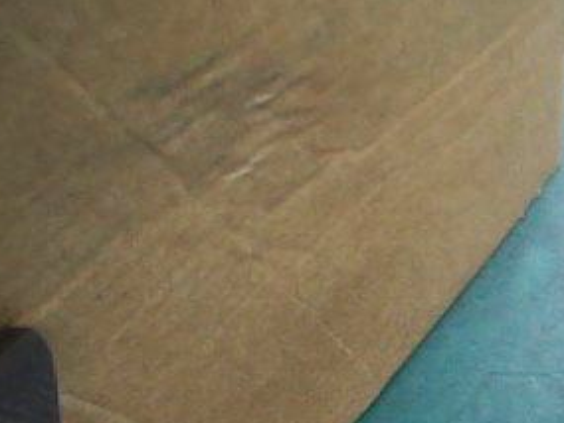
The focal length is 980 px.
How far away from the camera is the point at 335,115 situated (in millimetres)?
136

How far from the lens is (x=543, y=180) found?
0.744ft

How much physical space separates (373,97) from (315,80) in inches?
0.64

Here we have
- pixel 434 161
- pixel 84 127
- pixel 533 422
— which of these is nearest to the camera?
pixel 84 127

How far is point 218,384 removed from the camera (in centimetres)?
17.1

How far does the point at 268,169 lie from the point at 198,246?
1.4 centimetres

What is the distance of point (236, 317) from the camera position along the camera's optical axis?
15.7 cm

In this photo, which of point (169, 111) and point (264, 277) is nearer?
point (169, 111)

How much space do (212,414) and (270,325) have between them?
2.3 centimetres

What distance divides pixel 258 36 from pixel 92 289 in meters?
0.04

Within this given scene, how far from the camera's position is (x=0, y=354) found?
11.2 cm

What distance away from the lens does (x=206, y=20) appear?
4.11 inches

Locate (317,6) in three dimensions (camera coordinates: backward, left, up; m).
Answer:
(-0.116, -0.004, 0.025)

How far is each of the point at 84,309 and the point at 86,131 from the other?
3.1cm

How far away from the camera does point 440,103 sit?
0.16 meters

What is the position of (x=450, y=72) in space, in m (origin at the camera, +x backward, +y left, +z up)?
(-0.151, -0.026, 0.022)

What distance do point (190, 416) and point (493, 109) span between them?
7.6cm

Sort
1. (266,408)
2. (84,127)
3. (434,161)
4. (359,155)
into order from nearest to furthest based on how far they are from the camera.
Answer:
1. (84,127)
2. (359,155)
3. (434,161)
4. (266,408)

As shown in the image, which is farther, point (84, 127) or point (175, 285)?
point (175, 285)

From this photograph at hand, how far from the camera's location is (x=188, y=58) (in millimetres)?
107

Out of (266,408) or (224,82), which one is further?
(266,408)

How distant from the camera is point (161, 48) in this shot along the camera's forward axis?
10.3 centimetres

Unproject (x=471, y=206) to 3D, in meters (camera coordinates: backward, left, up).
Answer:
(-0.198, -0.039, 0.001)
